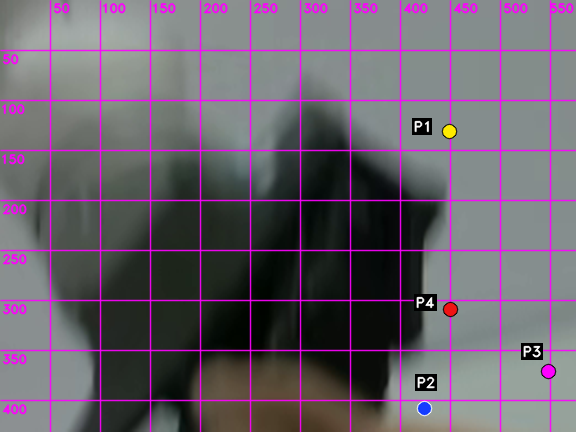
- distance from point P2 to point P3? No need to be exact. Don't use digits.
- eighty-seven millimetres
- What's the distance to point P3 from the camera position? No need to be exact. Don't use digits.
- eight hundred forty-seven millimetres
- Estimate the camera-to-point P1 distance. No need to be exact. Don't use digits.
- eight hundred seventy millimetres
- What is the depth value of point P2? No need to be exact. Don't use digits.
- eight hundred thirty millimetres
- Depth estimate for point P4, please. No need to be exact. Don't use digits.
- nine hundred three millimetres
